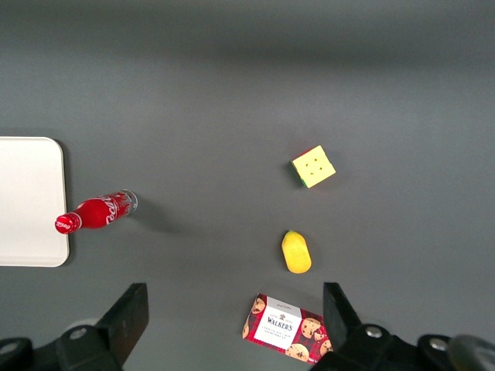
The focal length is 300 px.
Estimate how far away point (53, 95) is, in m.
0.587
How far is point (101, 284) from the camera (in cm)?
62.0
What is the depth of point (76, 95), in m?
0.585
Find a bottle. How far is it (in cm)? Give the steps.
Position in the image: (97, 212)
Edge pixels: (92, 198), (100, 227)
Size in pixels = √((100 − 92)² + (227 − 198)²) = 30 px
Actual size ≈ 4.8 cm
Distance = focal length × actual size / size in pixels = 300 × 4.8 / 30 = 48.0 cm
